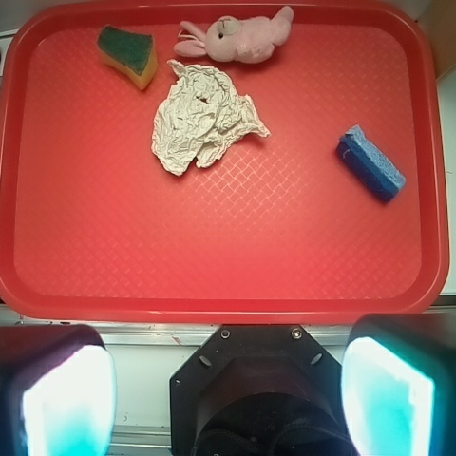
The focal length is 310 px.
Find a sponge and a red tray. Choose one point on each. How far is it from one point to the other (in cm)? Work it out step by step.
Sponge: at (128, 51), depth ≈ 27.3 cm
Red tray: at (272, 235), depth ≈ 28.1 cm
Gap in the image plane ≈ 20.8 cm
Depth gap = 28.1 - 27.3 = 0.8 cm
Distance = sqrt(gap in the image plane^2 + depth gap^2) = sqrt(20.8^2 + 0.8^2) = 20.8 cm
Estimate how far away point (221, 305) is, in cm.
27.4
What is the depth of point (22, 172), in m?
0.297
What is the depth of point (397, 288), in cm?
27.4
